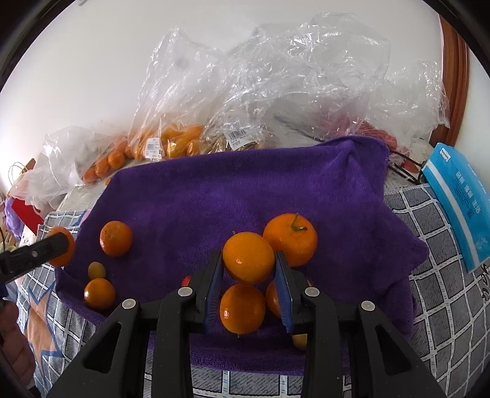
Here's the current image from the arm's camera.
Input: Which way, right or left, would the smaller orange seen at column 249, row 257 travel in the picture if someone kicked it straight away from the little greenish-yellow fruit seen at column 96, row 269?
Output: right
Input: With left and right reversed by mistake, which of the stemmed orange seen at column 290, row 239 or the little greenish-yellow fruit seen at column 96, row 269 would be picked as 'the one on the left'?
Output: the stemmed orange
